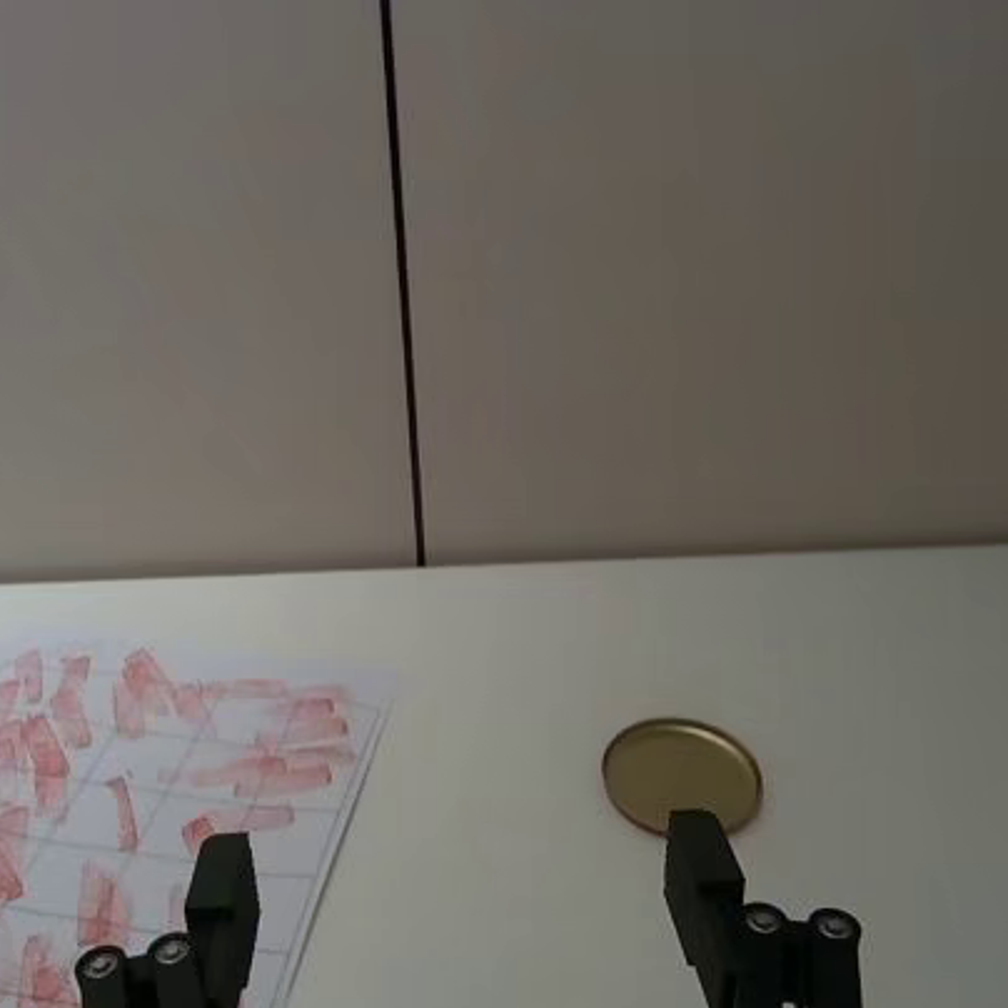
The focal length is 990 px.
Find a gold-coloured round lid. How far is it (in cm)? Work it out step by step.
Pixel: (667, 767)
Opposite edges: (605, 775), (759, 775)
Apparent span = 759 - 605 = 154 px
Actual span: about 6.4 cm
Depth = focal length * actual span / apparent span = 990 * 6.4 / 154 = 41.1 cm
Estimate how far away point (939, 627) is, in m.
0.48
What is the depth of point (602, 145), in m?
0.41
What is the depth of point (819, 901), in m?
0.36
